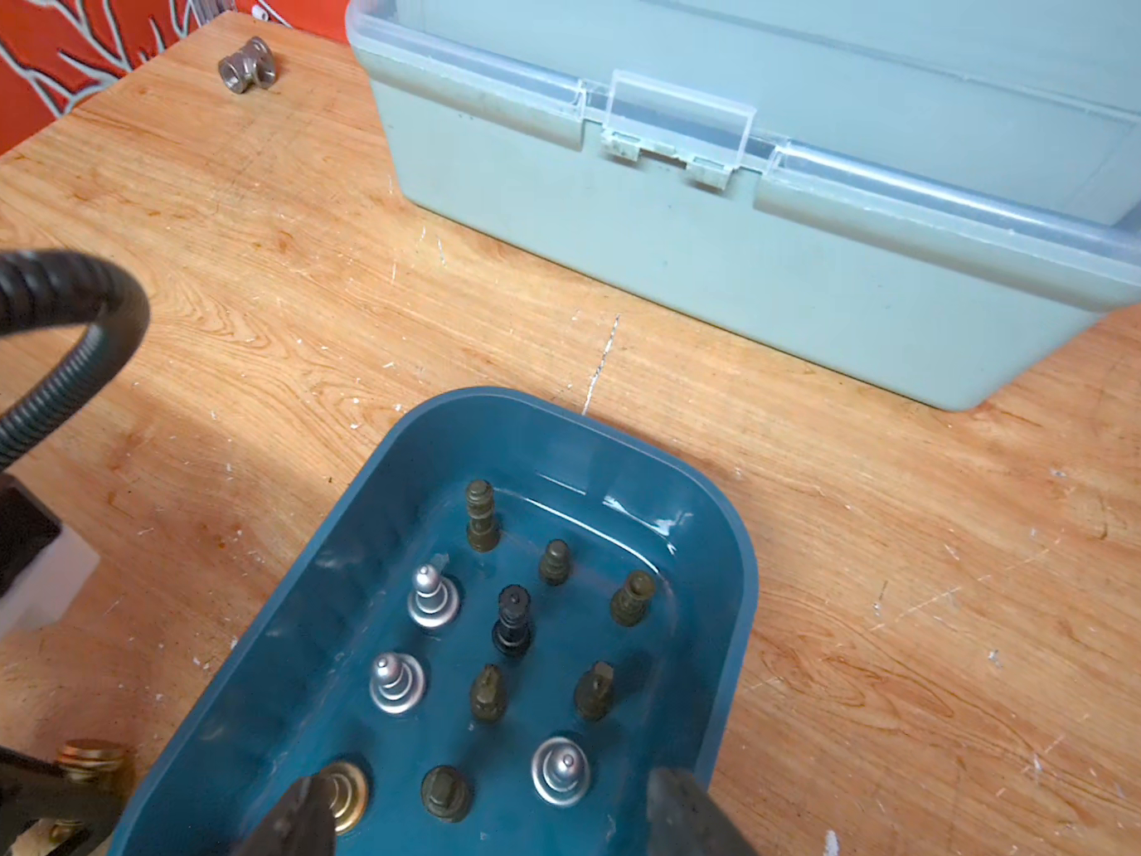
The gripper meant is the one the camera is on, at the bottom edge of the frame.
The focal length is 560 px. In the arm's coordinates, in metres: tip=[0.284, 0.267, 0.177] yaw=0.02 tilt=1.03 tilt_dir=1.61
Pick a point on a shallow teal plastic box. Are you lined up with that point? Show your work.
Shallow teal plastic box: at (260, 639)
Going straight down, the gripper lands at: (502, 839)
Error right in the image ≈ -0.091 m
Error up in the image ≈ 0.058 m
Image right, in the arm's axes = (cos(yaw), sin(yaw)) = (cos(0.02), sin(0.02)) = (1.000, 0.020)
Image up, in the arm's axes = (-sin(yaw), cos(yaw)) = (-0.020, 1.000)
Move = error right × image right + error up × image up = -0.091 × (1.000, 0.020) + 0.058 × (-0.020, 1.000) = (-0.092, 0.056) m
New position = tip + move = (0.284, 0.267) + (-0.092, 0.056) = (0.192, 0.323) m
Length of the move = √((-0.092)² + 0.056²) = 0.108 m
Lined up (within 0.02 m)? 0.108 ≥ 0.02, so no
